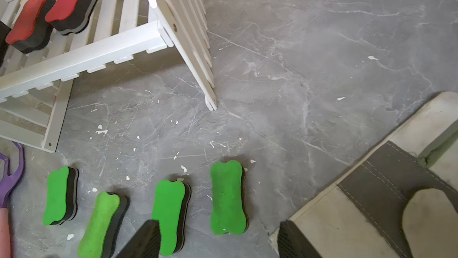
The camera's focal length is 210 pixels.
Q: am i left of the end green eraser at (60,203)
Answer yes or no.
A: No
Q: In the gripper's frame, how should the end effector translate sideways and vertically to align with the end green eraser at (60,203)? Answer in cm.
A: 21.3 left; 14.3 down
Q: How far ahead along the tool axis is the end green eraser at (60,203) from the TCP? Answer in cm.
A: 14.0
